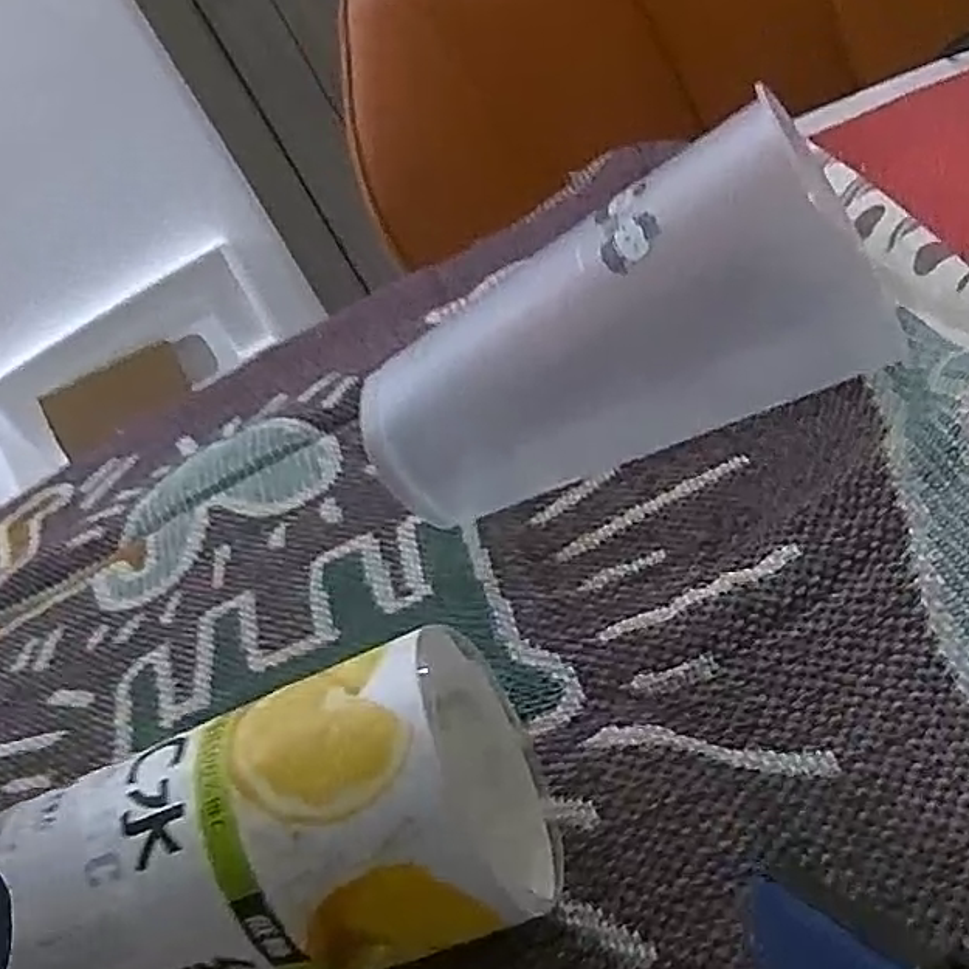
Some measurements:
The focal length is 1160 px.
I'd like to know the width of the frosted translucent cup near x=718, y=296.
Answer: 6.7 cm
